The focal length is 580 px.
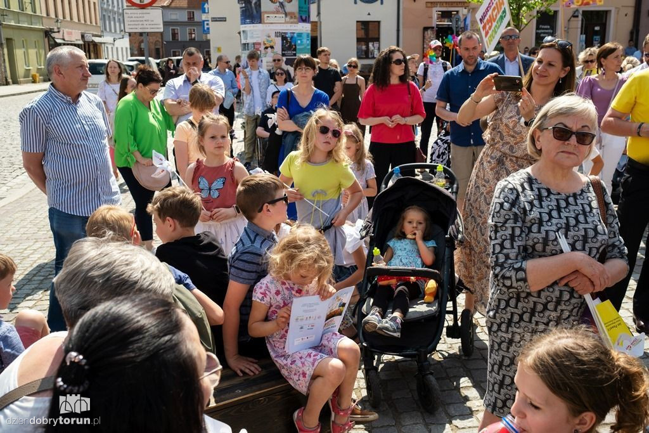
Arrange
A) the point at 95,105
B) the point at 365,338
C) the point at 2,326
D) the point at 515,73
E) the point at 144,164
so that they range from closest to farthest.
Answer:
the point at 2,326
the point at 365,338
the point at 95,105
the point at 144,164
the point at 515,73

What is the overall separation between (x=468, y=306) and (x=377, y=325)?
3.41 feet

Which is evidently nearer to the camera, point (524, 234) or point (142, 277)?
point (142, 277)

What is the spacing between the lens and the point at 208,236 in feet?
11.3

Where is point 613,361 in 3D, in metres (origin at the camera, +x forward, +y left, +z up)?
(1.87, -0.92, -0.46)

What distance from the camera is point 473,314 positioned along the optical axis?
4.36m

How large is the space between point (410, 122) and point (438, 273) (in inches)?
125

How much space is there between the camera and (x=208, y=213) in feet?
15.2

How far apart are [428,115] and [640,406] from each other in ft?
30.0

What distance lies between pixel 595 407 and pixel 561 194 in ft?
3.47

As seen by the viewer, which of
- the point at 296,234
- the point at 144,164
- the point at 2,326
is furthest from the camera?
the point at 144,164

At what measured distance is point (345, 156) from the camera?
4.76 metres

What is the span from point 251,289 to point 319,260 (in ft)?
1.59

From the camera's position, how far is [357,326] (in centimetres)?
392

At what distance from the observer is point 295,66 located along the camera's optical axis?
7.21m

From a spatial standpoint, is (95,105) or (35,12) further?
(35,12)

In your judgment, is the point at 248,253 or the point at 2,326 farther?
the point at 248,253

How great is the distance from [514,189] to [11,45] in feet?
160

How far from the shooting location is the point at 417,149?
6.96m

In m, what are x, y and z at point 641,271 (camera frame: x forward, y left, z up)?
(4.79, -2.60, -0.45)

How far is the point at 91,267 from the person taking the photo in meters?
1.96

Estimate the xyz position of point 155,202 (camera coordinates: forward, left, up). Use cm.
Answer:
(343, 99, 8)

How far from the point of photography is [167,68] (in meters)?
33.8
